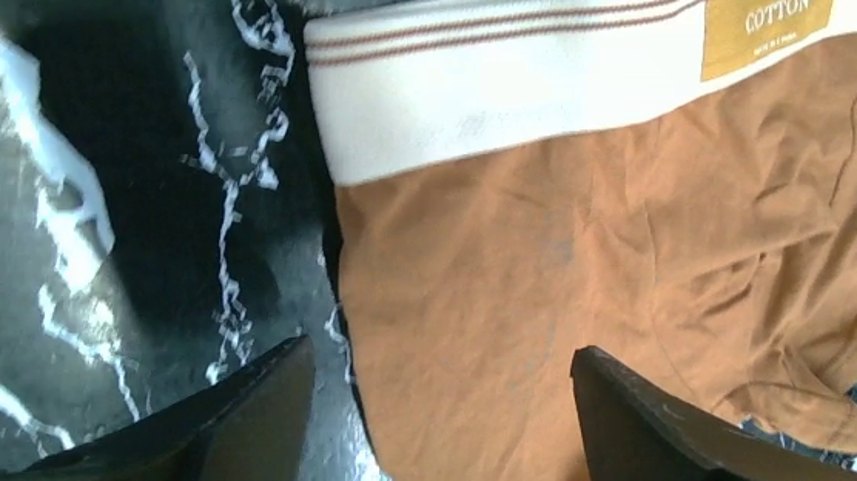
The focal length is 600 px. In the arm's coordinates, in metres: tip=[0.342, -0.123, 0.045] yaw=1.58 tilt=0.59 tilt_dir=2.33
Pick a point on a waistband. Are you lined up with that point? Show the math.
Waistband: at (429, 82)
Going straight down, the gripper lands at: (400, 299)
Offset right in the picture ~ 0.008 m
Offset up in the picture ~ 0.060 m
Picture right, in the arm's axes = (cos(yaw), sin(yaw)) = (cos(1.58), sin(1.58)) = (-0.009, 1.000)
Picture up, in the arm's axes = (-sin(yaw), cos(yaw)) = (-1.000, -0.009)
Move = offset right * picture right + offset up * picture up = 0.008 * (-0.009, 1.000) + 0.060 * (-1.000, -0.009) = (-0.060, 0.007) m
Goal = tip + move = (0.342, -0.123) + (-0.060, 0.007) = (0.282, -0.116) m
Length of the move = sqrt((-0.060)**2 + 0.007**2) = 0.060 m
Lined up (within 0.02 m)? 0.060 >= 0.02, so no
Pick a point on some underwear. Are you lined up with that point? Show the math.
Underwear: at (669, 159)
Going straight down, the gripper lands at: (400, 299)
Offset right in the picture ~ 0.090 m
Offset up in the picture ~ 0.032 m
Picture right, in the arm's axes = (cos(yaw), sin(yaw)) = (cos(1.58), sin(1.58)) = (-0.009, 1.000)
Picture up, in the arm's axes = (-sin(yaw), cos(yaw)) = (-1.000, -0.009)
Move = offset right * picture right + offset up * picture up = 0.090 * (-0.009, 1.000) + 0.032 * (-1.000, -0.009) = (-0.033, 0.090) m
Goal = tip + move = (0.342, -0.123) + (-0.033, 0.090) = (0.309, -0.033) m
Length of the move = sqrt((-0.033)**2 + 0.090**2) = 0.096 m
Lined up (within 0.02 m)? 0.096 >= 0.02, so no
